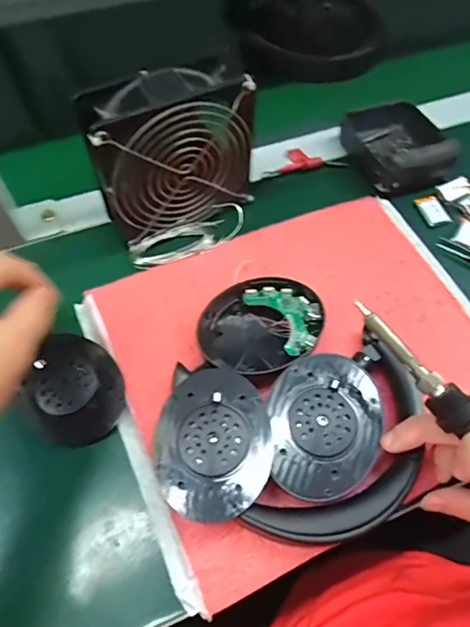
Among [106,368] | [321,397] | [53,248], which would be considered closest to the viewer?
[321,397]

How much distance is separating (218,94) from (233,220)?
0.106 m

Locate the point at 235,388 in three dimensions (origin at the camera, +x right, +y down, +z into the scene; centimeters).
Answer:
(0.0, 4.7, 28.7)

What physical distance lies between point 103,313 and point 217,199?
5.30 inches

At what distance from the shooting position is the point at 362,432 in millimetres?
279

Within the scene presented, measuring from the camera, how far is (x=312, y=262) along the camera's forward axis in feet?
1.226

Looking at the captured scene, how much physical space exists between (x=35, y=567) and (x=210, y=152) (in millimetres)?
354

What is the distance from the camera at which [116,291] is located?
1.187ft

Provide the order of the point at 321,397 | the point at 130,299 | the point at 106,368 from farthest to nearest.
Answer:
the point at 130,299
the point at 106,368
the point at 321,397

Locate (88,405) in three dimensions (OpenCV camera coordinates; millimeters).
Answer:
(-99, 62, 309)

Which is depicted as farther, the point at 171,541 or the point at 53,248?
the point at 53,248

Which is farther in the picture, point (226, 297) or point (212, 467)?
point (226, 297)

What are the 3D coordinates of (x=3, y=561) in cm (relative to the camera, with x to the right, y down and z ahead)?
(-17.9, 19.1, 35.3)

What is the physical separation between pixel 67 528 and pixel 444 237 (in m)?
0.411

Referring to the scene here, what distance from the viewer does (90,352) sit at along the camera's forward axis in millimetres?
326

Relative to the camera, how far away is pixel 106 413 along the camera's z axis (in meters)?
0.310

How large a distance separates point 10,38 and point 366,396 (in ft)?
3.397

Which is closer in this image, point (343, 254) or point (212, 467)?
point (212, 467)

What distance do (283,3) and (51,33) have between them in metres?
0.597

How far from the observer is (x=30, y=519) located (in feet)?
1.232

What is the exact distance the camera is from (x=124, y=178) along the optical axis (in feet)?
1.050

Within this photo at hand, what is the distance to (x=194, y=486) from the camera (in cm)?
25.8

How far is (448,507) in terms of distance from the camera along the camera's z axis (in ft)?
0.861
